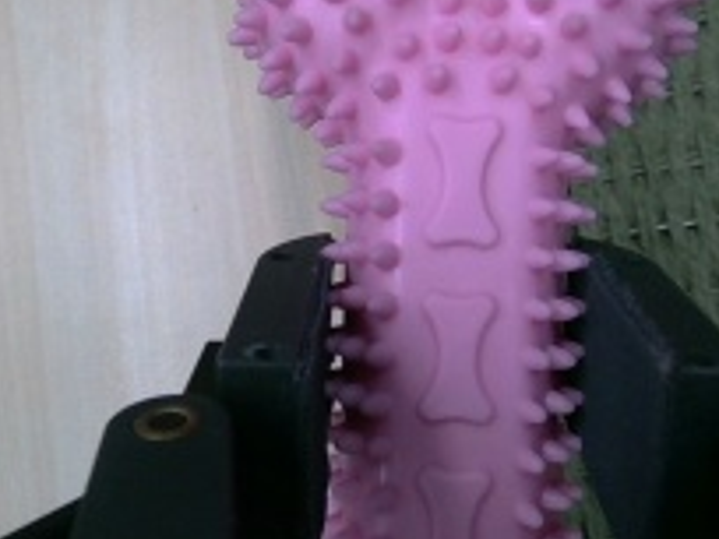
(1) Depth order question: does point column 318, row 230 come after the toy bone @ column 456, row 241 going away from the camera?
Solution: Yep
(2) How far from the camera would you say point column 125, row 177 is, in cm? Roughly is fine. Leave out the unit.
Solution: 29
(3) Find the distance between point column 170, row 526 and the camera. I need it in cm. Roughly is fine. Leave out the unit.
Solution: 5
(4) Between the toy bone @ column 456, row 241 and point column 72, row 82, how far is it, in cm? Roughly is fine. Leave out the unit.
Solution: 26
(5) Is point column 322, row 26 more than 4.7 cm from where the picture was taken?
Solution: Yep
